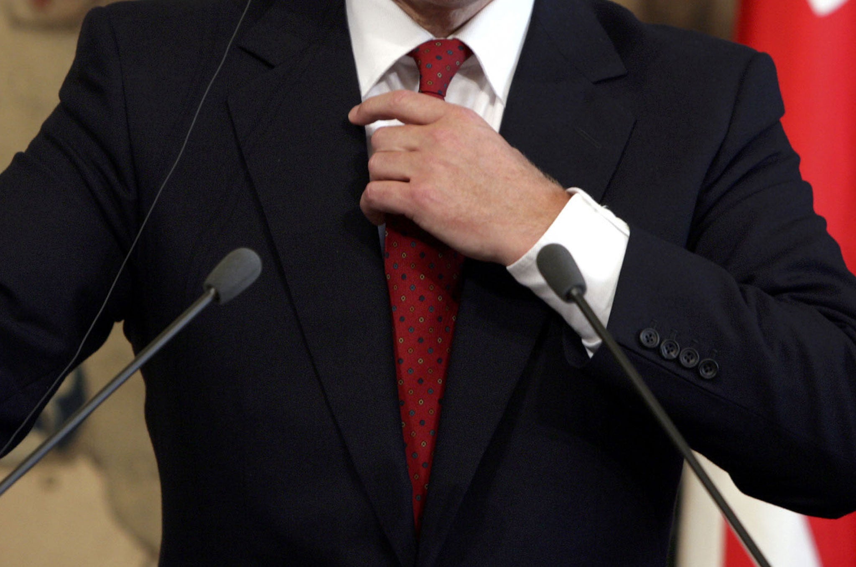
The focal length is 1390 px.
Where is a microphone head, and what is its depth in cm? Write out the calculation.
Position in the image: (234, 274)
Edges: (214, 297), (256, 254)
Size in pixels = √((256 − 214)² + (297 − 254)²) = 60 px
True size ≈ 3.1 cm
Depth = focal length × true size ÷ size in pixels = 1390 × 3.1 ÷ 60 = 71.8 cm
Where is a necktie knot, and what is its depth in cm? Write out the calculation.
Position in the image: (439, 64)
Edges: (422, 92), (454, 39)
Size in pixels = √((454 − 422)² + (92 − 39)²) = 62 px
True size ≈ 4.0 cm
Depth = focal length × true size ÷ size in pixels = 1390 × 4.0 ÷ 62 = 89.7 cm
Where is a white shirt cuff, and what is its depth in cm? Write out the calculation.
Position in the image: (590, 256)
Edges: (586, 194), (588, 353)
Size in pixels = √((588 − 586)² + (353 − 194)²) = 159 px
True size ≈ 9.5 cm
Depth = focal length × true size ÷ size in pixels = 1390 × 9.5 ÷ 159 = 83.1 cm
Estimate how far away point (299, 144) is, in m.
0.888
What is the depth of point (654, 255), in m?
0.829
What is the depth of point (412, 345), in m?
0.850
